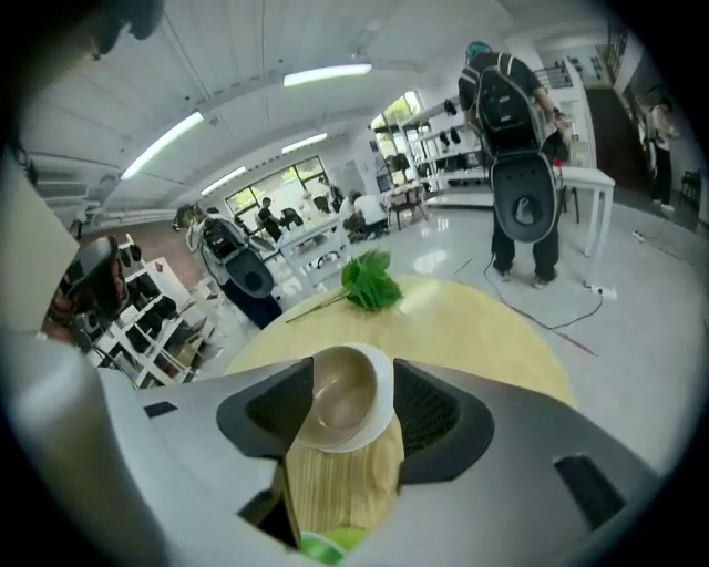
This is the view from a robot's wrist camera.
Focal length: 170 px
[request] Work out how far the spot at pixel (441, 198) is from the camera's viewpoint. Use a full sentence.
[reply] The spot at pixel (441, 198) is at a depth of 2.88 m.
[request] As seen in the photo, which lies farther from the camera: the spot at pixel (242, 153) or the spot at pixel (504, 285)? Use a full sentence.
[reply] Depth comparison of the spot at pixel (242, 153) and the spot at pixel (504, 285): the farther is the spot at pixel (242, 153).
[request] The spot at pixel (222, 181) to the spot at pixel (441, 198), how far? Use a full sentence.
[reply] A string stretched from the spot at pixel (222, 181) to the spot at pixel (441, 198) would measure 4.74 m.
